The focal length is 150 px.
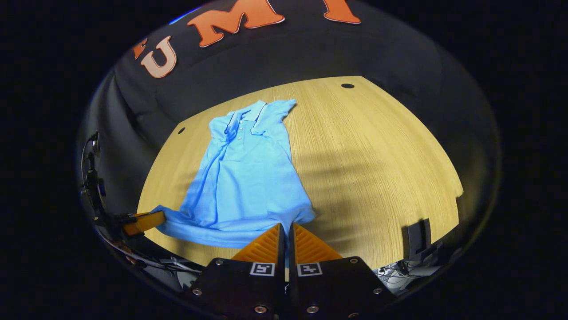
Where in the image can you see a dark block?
(417,238)

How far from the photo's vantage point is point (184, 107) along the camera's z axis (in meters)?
0.60

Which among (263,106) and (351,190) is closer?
(351,190)

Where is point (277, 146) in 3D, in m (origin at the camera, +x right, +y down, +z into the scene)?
(-0.018, -0.043, 0.316)

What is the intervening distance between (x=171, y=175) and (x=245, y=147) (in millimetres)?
309

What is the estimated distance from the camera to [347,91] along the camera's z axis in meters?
0.41

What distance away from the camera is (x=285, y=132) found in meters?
0.34

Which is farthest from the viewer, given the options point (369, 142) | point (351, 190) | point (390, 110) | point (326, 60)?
point (326, 60)

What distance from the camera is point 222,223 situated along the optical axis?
0.743 ft

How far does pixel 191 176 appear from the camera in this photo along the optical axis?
1.128 feet

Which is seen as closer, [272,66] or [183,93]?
[272,66]

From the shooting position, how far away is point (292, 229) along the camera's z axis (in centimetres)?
13.1

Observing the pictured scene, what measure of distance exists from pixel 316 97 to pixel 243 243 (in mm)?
484

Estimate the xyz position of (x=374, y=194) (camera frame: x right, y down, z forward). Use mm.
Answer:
(148, 58, 199)

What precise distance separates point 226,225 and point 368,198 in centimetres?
25.0

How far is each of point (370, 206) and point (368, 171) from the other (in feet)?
0.24

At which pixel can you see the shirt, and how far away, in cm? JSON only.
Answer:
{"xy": [248, 177], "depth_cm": 28.5}

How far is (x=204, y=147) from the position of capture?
0.41 metres

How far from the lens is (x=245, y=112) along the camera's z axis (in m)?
0.47
